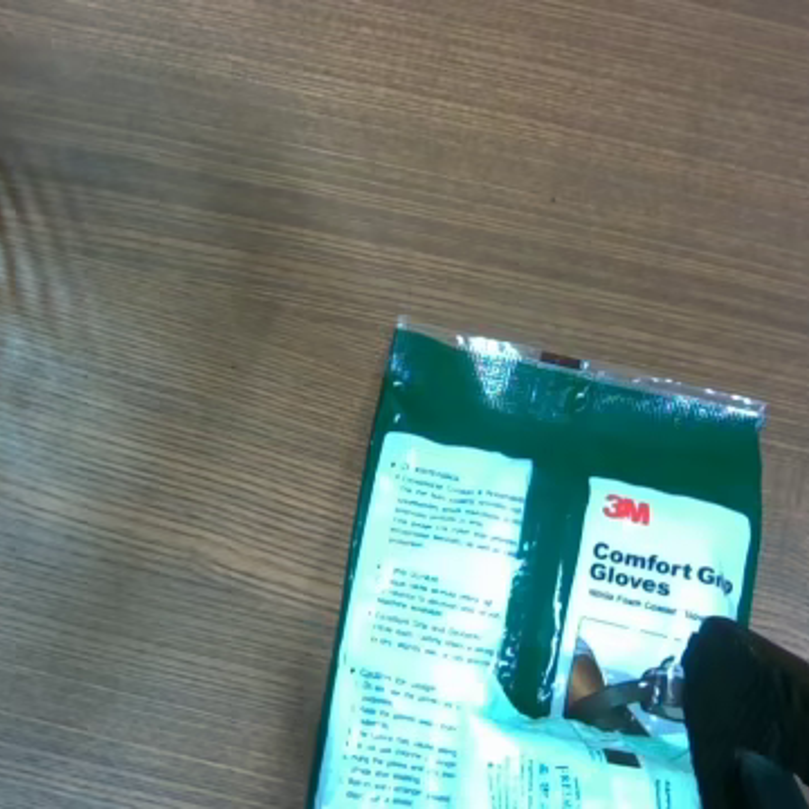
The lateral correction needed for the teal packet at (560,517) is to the right.
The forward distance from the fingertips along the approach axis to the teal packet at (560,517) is 134 millimeters.
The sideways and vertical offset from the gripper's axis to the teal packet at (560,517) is 87 millimeters to the right and 70 millimeters down.
